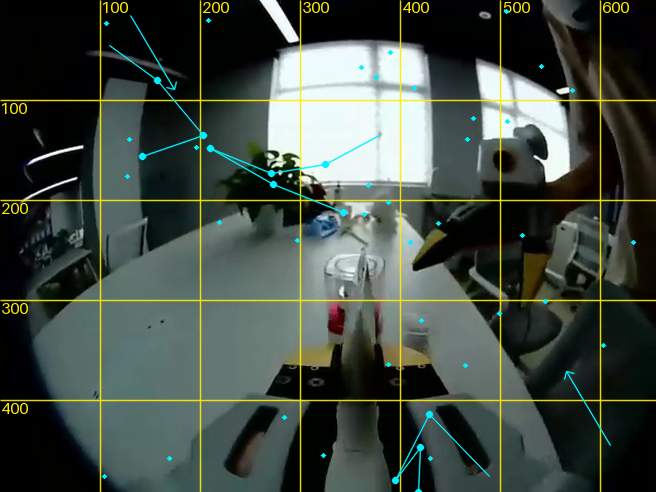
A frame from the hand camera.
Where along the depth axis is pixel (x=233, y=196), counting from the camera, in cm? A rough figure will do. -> 74 centimeters
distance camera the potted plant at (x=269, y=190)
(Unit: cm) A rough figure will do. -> 76 centimeters
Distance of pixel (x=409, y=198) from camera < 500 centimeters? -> yes
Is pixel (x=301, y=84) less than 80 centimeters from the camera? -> no
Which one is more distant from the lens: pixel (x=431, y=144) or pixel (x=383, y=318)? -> pixel (x=431, y=144)
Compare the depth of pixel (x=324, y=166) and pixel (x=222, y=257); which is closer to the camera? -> pixel (x=222, y=257)
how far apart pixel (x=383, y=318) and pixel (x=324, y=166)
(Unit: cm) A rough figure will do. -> 208 centimeters
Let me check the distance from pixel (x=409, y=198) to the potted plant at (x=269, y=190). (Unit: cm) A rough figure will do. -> 171 centimeters
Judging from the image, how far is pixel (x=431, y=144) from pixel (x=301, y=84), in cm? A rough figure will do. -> 154 centimeters
